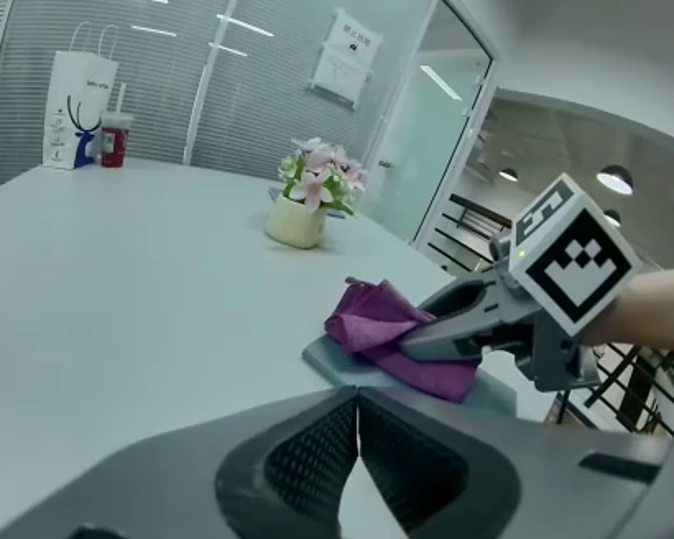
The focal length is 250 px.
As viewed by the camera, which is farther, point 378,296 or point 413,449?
point 378,296

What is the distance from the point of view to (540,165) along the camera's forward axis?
329.2 centimetres

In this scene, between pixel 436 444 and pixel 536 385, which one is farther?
pixel 536 385

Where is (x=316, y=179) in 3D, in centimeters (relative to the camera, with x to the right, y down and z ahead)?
(-3.2, -13.6, 36.4)

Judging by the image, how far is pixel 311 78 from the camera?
114.0cm

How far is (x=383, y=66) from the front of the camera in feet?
4.14

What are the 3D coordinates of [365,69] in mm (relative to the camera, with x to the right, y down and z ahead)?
(156, -1195, 1227)

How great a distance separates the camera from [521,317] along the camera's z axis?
0.442 feet

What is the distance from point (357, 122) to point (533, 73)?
177.9cm

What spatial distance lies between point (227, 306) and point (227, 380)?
0.307 feet

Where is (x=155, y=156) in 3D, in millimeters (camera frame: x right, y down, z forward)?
(-900, -543, 1014)

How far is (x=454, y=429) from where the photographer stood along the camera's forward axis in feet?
0.22

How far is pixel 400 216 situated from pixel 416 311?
2.34 m

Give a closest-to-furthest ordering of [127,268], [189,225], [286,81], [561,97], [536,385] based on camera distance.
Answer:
[536,385], [127,268], [189,225], [286,81], [561,97]

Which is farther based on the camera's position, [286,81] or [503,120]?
[503,120]

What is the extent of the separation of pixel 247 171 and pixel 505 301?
139.9 centimetres

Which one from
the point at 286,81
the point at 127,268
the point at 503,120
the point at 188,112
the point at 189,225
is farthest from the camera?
the point at 503,120

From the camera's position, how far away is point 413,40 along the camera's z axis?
4.010 feet

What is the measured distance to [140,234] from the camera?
31.0cm

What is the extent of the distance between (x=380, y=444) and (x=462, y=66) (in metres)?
2.77

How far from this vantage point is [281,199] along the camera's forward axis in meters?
0.42

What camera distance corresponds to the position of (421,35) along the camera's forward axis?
47.53 inches

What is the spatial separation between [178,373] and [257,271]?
18.1 centimetres
